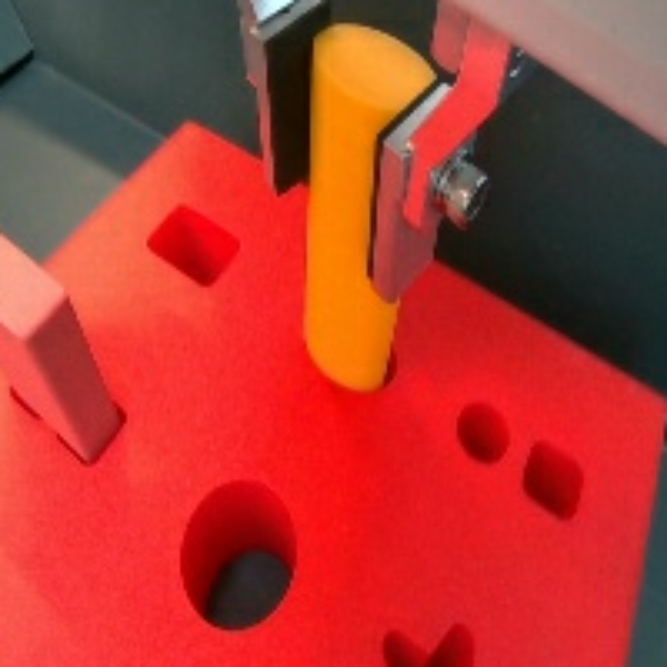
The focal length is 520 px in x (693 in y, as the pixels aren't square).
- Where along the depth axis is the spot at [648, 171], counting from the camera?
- 20.8 centimeters
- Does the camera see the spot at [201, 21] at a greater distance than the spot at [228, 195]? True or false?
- true
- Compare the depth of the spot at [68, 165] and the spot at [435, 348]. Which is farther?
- the spot at [68, 165]
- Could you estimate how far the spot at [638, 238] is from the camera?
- 21.8 centimeters
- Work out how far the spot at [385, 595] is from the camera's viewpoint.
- 15.8 centimeters
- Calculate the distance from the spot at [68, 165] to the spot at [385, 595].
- 27.4 centimeters
